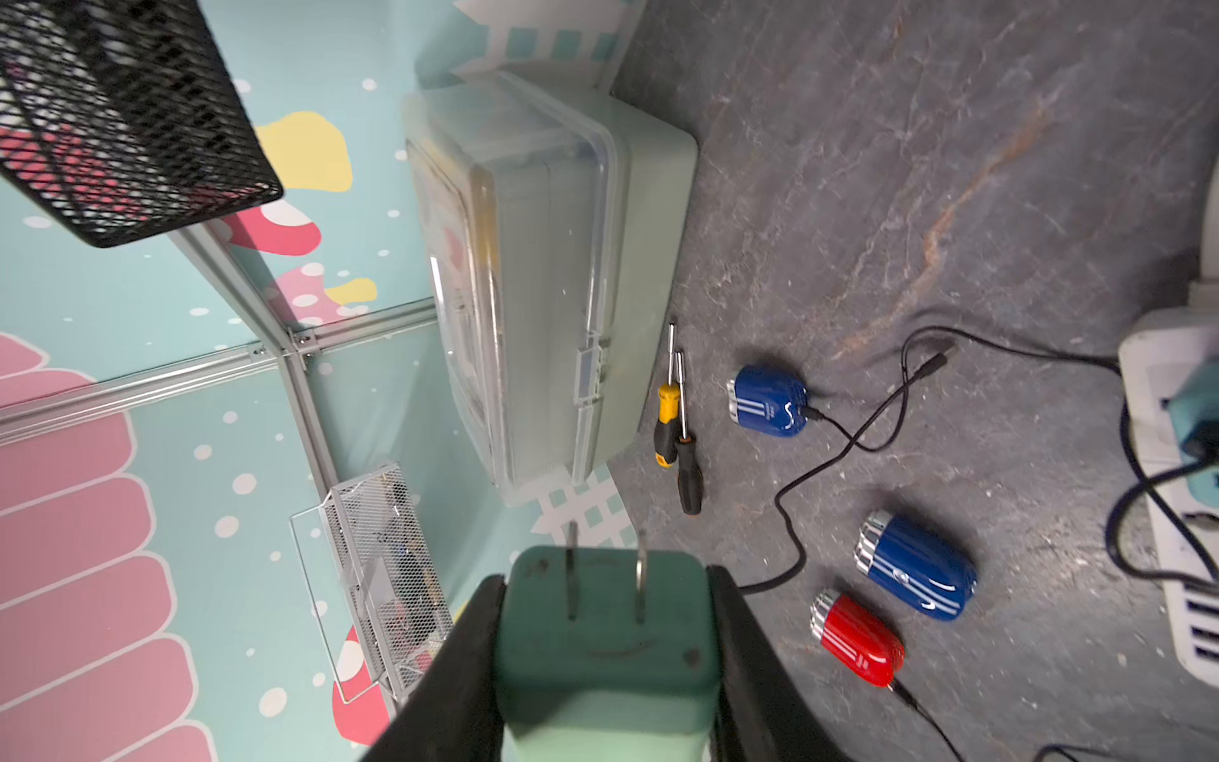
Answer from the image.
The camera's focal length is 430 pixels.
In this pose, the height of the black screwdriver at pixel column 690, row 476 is 0.03 meters.
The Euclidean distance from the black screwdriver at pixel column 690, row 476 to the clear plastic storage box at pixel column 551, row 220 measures 0.33 meters.
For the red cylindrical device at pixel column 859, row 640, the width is 0.05 meters.
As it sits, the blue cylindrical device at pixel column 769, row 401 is 0.04 meters tall.
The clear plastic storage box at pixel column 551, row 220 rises 0.22 meters from the tabletop.
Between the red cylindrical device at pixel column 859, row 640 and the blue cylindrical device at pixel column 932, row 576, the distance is 0.11 meters.
